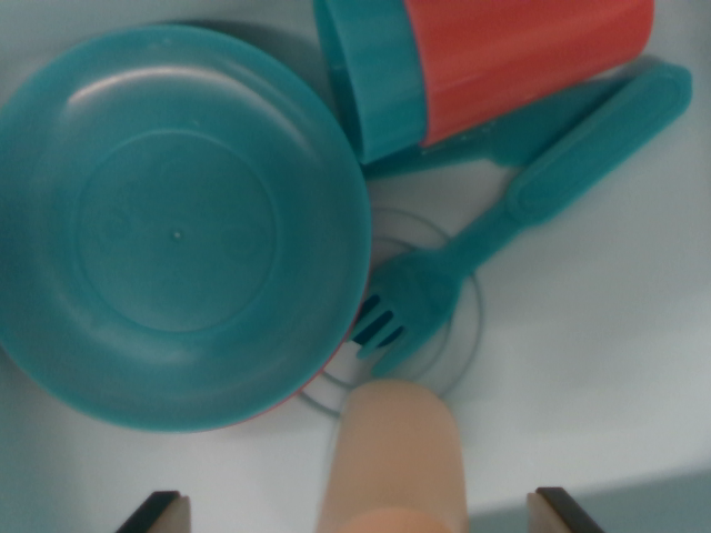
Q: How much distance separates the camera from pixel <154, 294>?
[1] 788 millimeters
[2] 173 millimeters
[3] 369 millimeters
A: [2]
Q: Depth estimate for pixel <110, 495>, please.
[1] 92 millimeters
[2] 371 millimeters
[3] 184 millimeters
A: [3]
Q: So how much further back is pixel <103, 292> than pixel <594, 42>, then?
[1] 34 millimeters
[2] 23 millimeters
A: [2]
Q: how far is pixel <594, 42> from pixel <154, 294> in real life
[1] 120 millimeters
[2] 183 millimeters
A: [1]
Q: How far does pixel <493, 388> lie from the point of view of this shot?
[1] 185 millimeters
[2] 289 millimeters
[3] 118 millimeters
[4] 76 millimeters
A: [1]
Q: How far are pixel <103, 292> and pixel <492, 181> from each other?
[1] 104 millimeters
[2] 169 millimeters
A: [1]
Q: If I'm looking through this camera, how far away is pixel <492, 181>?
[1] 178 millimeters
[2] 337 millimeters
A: [1]
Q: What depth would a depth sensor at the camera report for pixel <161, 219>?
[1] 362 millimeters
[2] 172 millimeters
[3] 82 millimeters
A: [2]
